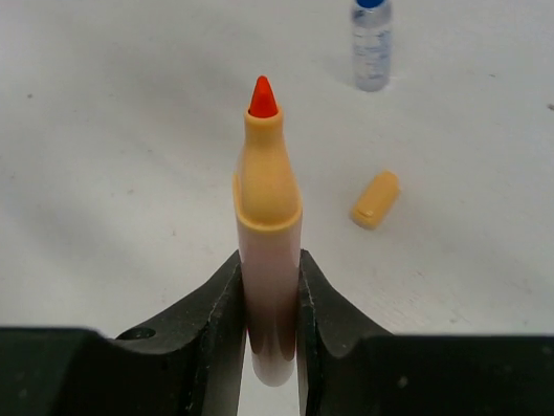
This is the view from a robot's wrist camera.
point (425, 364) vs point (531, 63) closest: Point (425, 364).
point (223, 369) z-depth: 7.7 centimeters.
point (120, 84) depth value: 44.9 centimeters.
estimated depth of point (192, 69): 43.5 centimeters.
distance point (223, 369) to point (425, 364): 5.3 centimeters.
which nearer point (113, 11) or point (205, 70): Point (205, 70).
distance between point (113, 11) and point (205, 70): 17.0 centimeters.
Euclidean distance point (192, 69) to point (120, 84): 8.2 centimeters.
